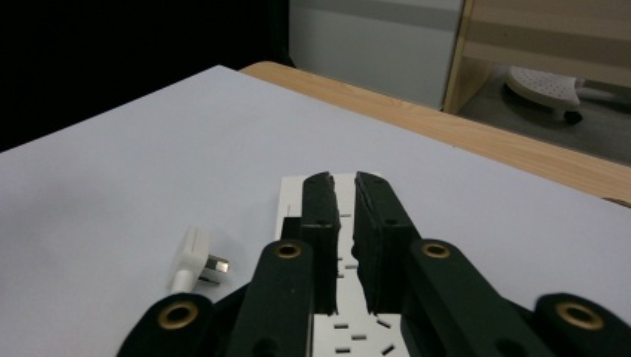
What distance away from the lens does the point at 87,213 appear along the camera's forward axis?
29.0cm

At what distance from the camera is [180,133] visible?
38.6 centimetres

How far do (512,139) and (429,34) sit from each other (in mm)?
1105

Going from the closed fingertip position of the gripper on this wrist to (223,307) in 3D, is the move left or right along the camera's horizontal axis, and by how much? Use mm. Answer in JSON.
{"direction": "left", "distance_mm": 26}

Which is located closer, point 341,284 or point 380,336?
point 380,336

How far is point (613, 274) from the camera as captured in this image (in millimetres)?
216

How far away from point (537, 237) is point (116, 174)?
15.21 inches

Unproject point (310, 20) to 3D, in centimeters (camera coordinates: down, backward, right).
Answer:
(-79.8, -162.7, -2.3)

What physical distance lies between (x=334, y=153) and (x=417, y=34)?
4.006ft

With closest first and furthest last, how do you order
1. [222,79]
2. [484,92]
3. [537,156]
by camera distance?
[537,156] → [222,79] → [484,92]

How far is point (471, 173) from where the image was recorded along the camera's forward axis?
11.87 inches

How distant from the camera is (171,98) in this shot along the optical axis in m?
0.459

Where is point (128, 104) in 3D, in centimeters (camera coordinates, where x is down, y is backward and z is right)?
(-10.3, -45.3, -26.2)

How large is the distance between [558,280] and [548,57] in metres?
1.232

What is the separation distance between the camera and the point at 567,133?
4.529ft

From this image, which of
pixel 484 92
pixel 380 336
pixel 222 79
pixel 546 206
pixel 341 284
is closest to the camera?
pixel 380 336

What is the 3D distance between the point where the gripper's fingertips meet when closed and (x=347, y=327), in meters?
0.098

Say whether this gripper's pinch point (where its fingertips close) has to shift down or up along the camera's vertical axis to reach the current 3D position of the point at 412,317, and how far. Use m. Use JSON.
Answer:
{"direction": "down", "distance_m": 0.023}

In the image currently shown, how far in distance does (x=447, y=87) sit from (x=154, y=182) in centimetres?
134.3

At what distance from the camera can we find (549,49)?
1113mm

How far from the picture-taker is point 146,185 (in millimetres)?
315

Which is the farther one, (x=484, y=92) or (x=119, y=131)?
(x=484, y=92)

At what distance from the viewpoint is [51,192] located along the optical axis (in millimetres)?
315

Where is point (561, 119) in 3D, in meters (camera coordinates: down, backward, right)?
(-0.267, -1.462, 1.125)

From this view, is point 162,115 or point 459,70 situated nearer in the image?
point 162,115

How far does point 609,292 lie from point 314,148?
258 millimetres

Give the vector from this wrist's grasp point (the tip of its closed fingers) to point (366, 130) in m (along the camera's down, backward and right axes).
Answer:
(-0.061, -0.255, 0.050)
